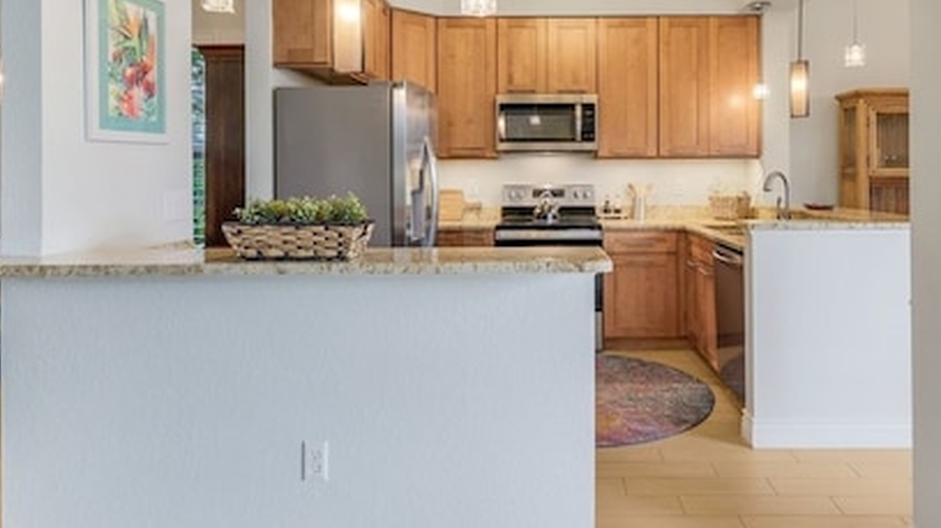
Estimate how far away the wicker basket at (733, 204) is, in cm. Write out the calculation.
Edge pixels: (708, 207), (753, 205)
True span ≈ 34.5 cm
Apparent span = √((753 − 708)² + (207 − 205)²) = 45 px
Focal length ≈ 690 px
Distance = focal length × true span / apparent span = 690 × 34.5 / 45 = 529.0 cm
